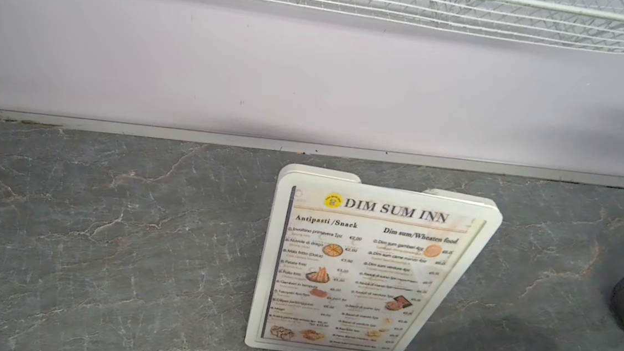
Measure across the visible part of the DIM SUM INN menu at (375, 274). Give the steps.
Actual size ≈ 16.7 cm
Edges: (263, 253), (450, 288)
Size in pixels = sqrt((450 - 263)^2 + (288 - 253)^2) = 190 px
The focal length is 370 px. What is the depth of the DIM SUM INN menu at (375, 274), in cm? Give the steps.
Distance from the camera = focal length * actual size / size in pixels = 370 * 16.7 / 190 = 32.5 cm
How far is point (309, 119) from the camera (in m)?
0.54
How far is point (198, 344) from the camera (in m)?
0.41
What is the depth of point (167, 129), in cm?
53.6
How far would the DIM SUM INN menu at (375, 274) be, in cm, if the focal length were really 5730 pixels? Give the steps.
Distance from the camera = focal length * actual size / size in pixels = 5730 * 16.7 / 190 = 503.6 cm
